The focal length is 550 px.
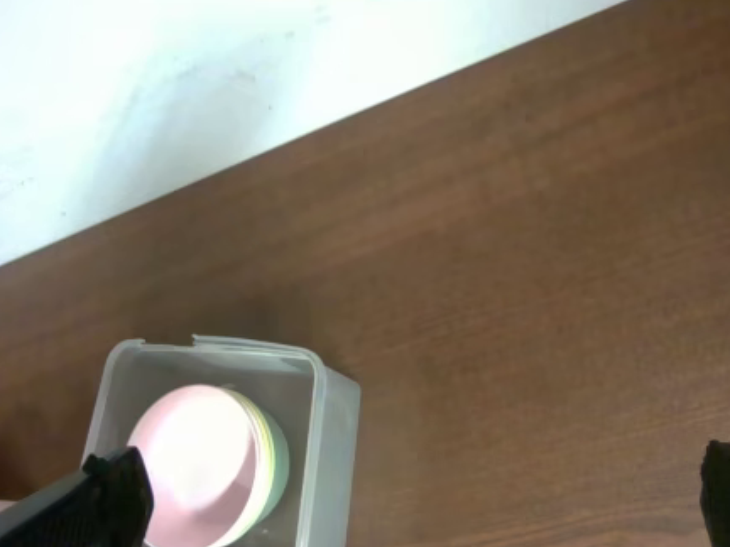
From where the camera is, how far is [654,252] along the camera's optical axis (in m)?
0.399

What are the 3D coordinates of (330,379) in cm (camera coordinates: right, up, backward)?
(-2.4, -7.6, -39.6)

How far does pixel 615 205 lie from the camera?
42.1cm

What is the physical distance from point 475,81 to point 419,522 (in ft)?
1.261

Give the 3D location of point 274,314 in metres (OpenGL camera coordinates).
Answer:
(-0.081, -0.038, -0.511)

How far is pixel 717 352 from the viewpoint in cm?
36.2

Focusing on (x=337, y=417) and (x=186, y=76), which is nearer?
(x=337, y=417)

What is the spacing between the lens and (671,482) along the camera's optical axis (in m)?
0.350

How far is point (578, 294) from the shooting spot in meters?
0.411

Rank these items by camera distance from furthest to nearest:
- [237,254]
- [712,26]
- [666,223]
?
[237,254] > [712,26] > [666,223]

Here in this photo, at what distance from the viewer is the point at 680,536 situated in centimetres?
34.0

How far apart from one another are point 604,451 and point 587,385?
0.154 ft

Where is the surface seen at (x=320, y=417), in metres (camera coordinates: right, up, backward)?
(-0.029, -0.097, -0.373)

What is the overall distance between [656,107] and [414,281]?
24.7cm

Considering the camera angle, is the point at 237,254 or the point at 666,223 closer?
the point at 666,223

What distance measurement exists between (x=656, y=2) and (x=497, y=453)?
410 mm

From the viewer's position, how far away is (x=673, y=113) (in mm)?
425

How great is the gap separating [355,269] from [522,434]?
200 millimetres

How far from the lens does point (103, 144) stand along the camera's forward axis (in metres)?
0.535

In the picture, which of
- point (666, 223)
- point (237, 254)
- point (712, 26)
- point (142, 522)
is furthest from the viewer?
point (237, 254)

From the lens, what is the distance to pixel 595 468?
1.217 ft

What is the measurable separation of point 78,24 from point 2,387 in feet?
1.310

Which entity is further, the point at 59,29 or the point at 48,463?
the point at 48,463
